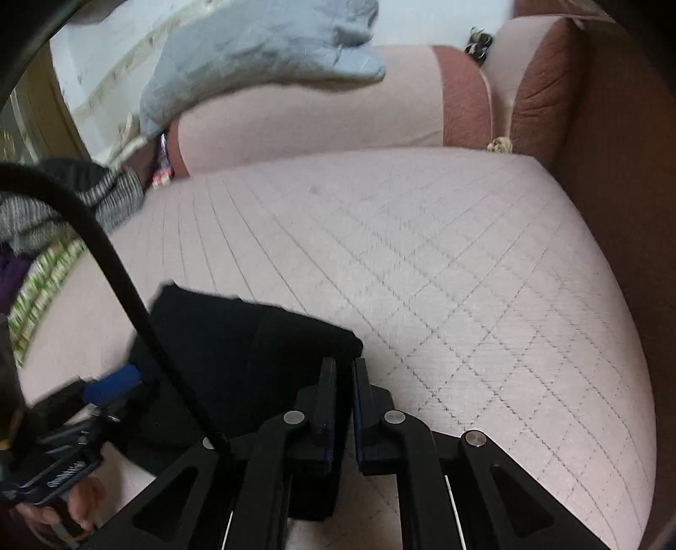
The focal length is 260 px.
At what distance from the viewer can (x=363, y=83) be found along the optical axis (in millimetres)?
333

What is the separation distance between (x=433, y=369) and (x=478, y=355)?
0.109ft

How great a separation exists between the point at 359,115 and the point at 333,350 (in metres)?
0.418

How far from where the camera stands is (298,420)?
74 millimetres

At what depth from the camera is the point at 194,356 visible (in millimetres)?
155

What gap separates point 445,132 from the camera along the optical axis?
1.176 feet

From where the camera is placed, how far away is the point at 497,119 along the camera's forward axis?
320 millimetres

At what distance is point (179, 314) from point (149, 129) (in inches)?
26.58

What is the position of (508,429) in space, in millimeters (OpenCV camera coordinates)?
(103, 80, 121)

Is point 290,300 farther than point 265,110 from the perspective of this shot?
No

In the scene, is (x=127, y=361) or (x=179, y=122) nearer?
(x=127, y=361)

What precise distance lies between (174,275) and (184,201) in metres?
0.211

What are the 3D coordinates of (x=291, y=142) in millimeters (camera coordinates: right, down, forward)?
(-94, -299, 436)

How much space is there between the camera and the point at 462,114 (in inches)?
12.86

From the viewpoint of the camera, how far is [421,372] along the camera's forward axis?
6.32 inches

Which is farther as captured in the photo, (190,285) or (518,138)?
(518,138)

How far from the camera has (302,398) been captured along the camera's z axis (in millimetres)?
91
